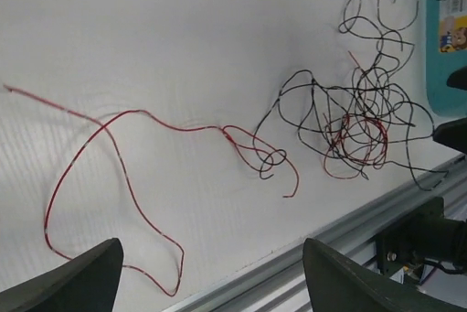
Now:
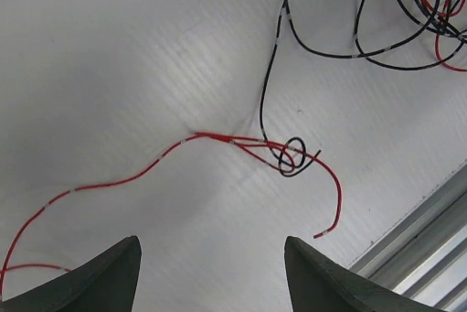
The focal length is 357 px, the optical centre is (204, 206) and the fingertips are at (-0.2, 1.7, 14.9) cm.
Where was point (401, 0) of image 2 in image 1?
[320, 125]
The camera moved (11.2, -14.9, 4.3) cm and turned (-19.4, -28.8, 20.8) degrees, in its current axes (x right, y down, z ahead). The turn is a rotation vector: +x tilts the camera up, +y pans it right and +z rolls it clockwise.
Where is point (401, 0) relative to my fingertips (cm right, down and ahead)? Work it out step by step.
Same point in image 1: (320, 125)
Lens distortion: small
Without the rotation = (320, 125) rotated by (19.4, 28.8, -20.8) degrees = (543, -196)
Shift in y = -196 - 0 = -196 px
Pixels from centre = -196 - 206 = -402 px
Depth = (focal length × move down - pixels from centre × move ahead) / shift = (357 × (-14.9) - (-402) × 4.3) / (-196) = (-5319.3 - (-1728.6)) / (-196) = -3590.7 / (-196) = 18.3 cm
Right of the camera ≈ 10.5 cm
Down from the camera ≈ -10.9 cm
From the fingertips = (right, down, depth) - fingertips = (10.5, -10.9, 18.3) - (-0.2, 1.7, 14.9) = (10.7, -12.6, 3.4) cm
Between the fingers? no
